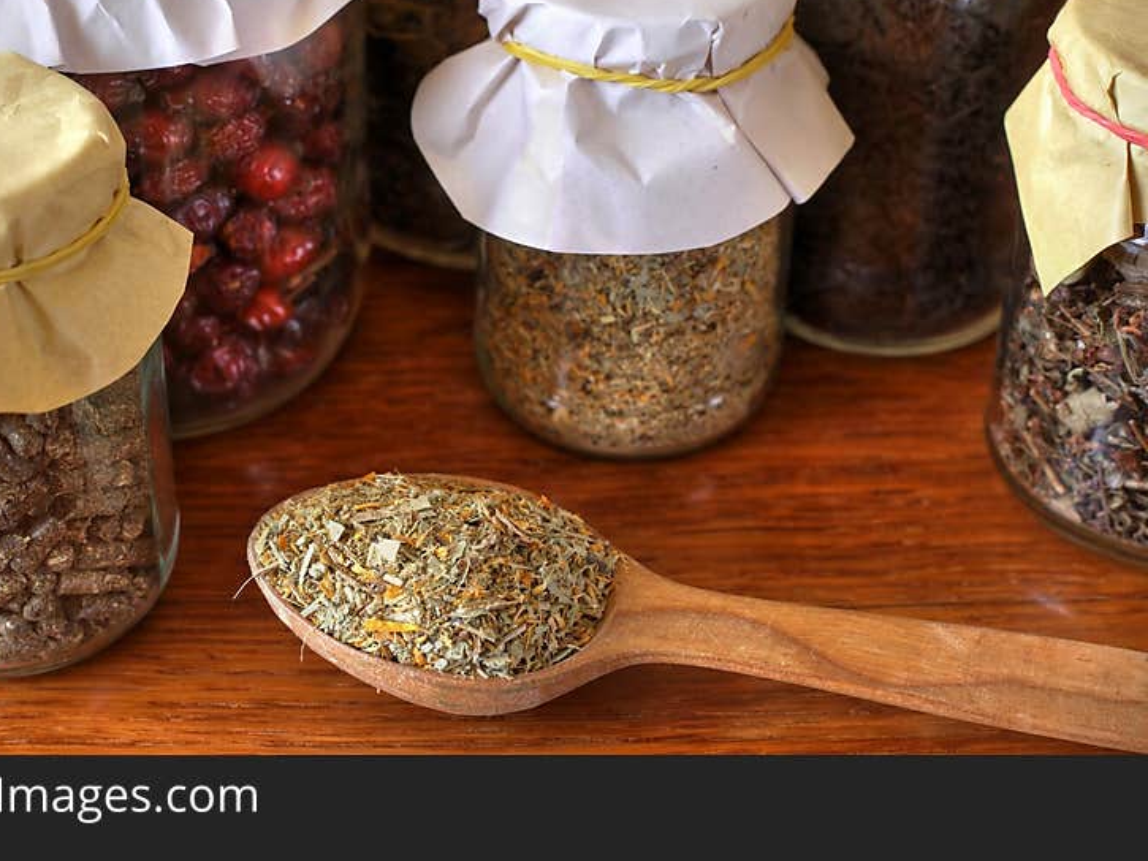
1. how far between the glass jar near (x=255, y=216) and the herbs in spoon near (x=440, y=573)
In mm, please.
About 93 millimetres.
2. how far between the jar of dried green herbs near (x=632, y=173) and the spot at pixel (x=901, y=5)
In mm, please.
About 77 millimetres.
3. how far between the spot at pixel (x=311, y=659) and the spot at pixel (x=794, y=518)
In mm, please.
About 113 millimetres.
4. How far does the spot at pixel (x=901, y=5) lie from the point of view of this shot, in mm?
About 649 millimetres.
